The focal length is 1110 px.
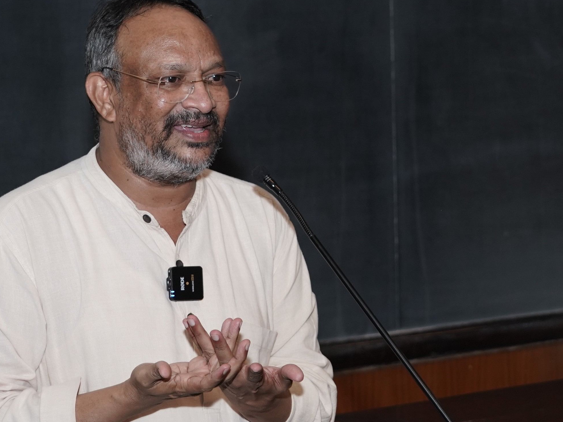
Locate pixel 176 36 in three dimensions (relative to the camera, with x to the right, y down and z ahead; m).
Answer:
(-0.18, -0.31, 1.98)

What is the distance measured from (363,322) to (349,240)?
0.30 meters

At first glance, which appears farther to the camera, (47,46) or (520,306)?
(520,306)

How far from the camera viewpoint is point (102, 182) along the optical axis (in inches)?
78.8

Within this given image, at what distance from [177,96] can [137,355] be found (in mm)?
453

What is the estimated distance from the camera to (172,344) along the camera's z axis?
6.37ft

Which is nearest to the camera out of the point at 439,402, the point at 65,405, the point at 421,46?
the point at 65,405

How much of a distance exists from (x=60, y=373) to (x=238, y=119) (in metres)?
1.97

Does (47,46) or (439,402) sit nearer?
(439,402)

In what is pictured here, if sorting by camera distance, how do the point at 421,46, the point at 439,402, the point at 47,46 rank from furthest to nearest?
the point at 421,46, the point at 47,46, the point at 439,402

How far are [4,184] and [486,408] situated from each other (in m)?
1.67

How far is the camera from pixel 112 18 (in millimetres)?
2035

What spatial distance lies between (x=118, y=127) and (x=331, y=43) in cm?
201

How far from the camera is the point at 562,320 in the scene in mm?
4499

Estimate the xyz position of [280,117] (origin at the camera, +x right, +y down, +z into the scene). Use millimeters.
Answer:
(-3, -322, 3838)

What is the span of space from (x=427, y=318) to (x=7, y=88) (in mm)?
1765

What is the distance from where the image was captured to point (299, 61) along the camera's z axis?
386 centimetres

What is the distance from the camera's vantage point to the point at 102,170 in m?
2.04

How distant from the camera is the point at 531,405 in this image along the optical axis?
247cm

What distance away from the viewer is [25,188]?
6.45 feet

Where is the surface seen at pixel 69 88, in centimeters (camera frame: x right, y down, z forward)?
(-65, -38, 347)

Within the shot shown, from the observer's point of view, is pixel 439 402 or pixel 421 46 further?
pixel 421 46

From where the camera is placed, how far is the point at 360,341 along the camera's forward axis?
3988 mm
